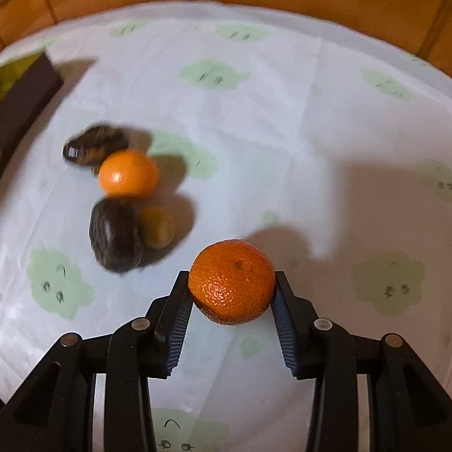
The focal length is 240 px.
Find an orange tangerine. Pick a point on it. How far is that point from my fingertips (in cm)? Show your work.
Where the fingertips would meet: at (234, 278), depth ≈ 12.9 cm
Orange tangerine: at (232, 280), depth ≈ 9.8 cm
Forward = object depth - fingertip depth = 9.8 - 12.9 = -3.1 cm
Right of the fingertips ≈ -0.1 cm
Down from the fingertips ≈ -0.8 cm
Distance = √(forward² + right² + down²) = √((-3.1)² + (-0.1)² + (-0.8)²) = 3.2 cm
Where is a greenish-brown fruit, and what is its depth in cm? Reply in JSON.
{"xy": [159, 229], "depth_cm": 13.2}
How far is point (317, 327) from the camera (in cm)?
7.4
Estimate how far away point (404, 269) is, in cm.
13.8
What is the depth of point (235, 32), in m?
0.24
